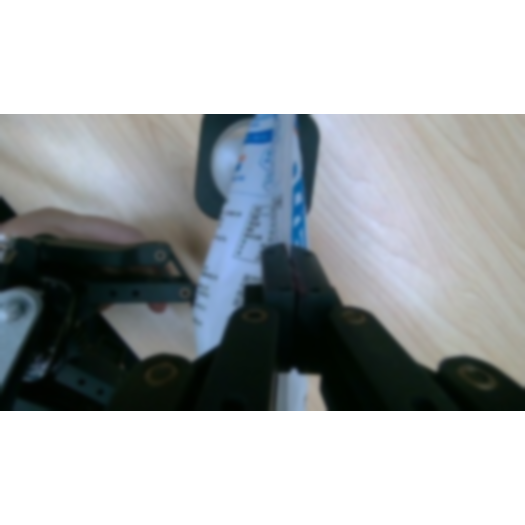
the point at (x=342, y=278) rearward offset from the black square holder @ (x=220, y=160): 9.8 centimetres.
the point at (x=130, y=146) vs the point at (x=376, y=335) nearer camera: The point at (x=376, y=335).
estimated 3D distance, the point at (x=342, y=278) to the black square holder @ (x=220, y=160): 16.1 centimetres.
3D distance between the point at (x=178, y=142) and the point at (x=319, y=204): 13.6 centimetres.
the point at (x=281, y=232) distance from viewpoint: 12.5 centimetres.
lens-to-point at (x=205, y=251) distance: 26.7 centimetres.
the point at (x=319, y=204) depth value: 26.9 centimetres.
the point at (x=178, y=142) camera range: 25.4 centimetres.
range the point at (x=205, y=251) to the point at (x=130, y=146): 11.1 centimetres.
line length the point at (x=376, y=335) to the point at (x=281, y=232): 6.8 centimetres.
